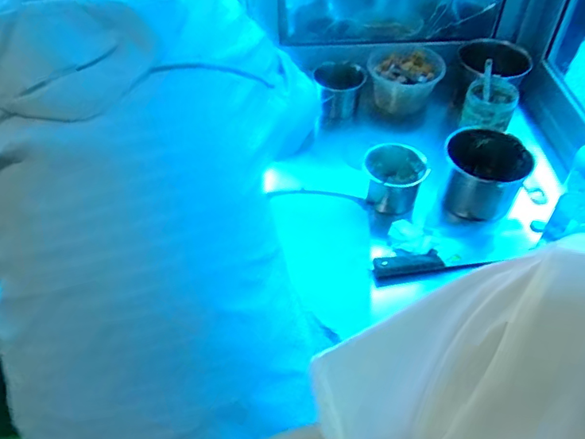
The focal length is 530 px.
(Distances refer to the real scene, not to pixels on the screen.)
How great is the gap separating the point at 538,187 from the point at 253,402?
0.716 meters

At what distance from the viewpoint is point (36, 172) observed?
458 millimetres

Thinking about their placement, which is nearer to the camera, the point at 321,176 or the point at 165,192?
the point at 165,192

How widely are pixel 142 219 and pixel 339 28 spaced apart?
901 mm

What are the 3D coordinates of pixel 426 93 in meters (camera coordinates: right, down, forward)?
(0.294, -0.276, 1.167)

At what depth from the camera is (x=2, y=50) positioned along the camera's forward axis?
1.432 feet

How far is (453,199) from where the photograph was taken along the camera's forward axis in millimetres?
971

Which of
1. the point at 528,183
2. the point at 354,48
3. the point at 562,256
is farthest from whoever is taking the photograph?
the point at 354,48

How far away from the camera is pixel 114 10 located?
18.37 inches

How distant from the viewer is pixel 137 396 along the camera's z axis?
48.9cm

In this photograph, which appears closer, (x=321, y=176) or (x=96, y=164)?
(x=96, y=164)

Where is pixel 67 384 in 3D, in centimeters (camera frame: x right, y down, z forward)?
(-20.8, 15.2, 49.0)

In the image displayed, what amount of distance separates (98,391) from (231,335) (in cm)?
13.2

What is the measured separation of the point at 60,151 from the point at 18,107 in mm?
51

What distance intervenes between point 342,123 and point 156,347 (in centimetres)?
80.3

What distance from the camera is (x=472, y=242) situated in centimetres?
96.0

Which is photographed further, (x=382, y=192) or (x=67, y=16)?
(x=382, y=192)

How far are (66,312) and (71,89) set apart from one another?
7.54 inches

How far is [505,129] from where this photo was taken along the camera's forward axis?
4.103 ft

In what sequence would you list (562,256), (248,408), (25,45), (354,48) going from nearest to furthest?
(562,256), (25,45), (248,408), (354,48)

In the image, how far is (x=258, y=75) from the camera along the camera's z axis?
602 mm

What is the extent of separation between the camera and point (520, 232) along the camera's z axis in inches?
37.99

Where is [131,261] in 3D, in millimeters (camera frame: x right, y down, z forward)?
(-138, 36, 457)
